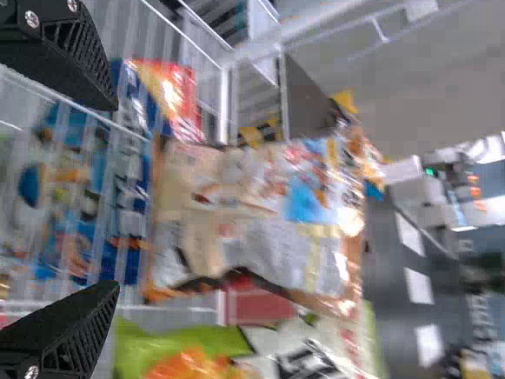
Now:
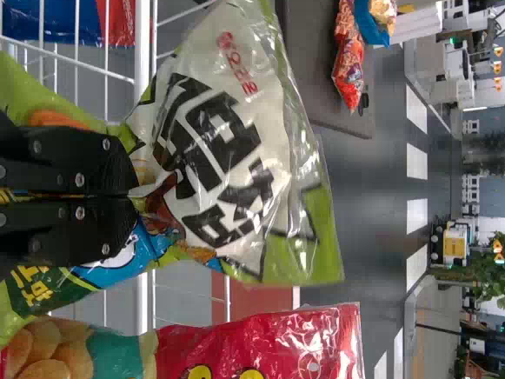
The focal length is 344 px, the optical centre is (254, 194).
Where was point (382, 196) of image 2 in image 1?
[390, 324]
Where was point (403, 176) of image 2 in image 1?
[408, 302]
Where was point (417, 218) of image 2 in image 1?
[429, 347]
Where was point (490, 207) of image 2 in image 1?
[504, 330]
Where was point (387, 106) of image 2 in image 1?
[381, 233]
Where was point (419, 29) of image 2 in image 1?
[402, 174]
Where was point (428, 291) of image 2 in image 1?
out of view
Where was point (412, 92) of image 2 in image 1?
[403, 219]
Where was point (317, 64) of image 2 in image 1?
hidden
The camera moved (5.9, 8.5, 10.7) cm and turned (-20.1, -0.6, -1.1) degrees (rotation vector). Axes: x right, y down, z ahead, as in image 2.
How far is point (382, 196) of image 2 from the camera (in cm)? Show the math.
Match in image 1: (390, 324)
Lens distortion: small
Corrected for the turn = (390, 324) rotated by (20.1, 0.6, 1.1) degrees = (384, 200)
Disparity in y = 200 - 196 = 4 px, too small to triangulate
Depth ≈ 429.4 cm
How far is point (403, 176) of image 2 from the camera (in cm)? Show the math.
Match in image 1: (408, 302)
Lens distortion: small
Corrected for the turn = (408, 302) rotated by (20.1, 0.6, 1.1) degrees = (404, 181)
Disparity in y = 181 - 176 = 5 px, too small to triangulate
Depth ≈ 513.0 cm
